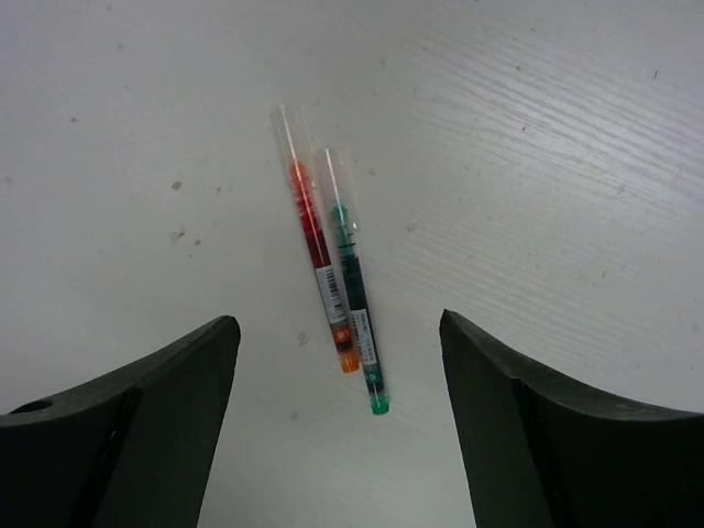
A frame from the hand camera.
Tell me the distance from the viewpoint to the spot at pixel (364, 17). Report lengths in inches. Round it. Don't use digits.
Answer: eight inches
Say which is more distant from the camera: the spot at pixel (495, 378) or the spot at pixel (254, 503).
Answer: the spot at pixel (254, 503)
I'd like the distance from the camera to the spot at pixel (332, 288). Report lengths in inches. Round it. Don't use digits.
Answer: nine inches
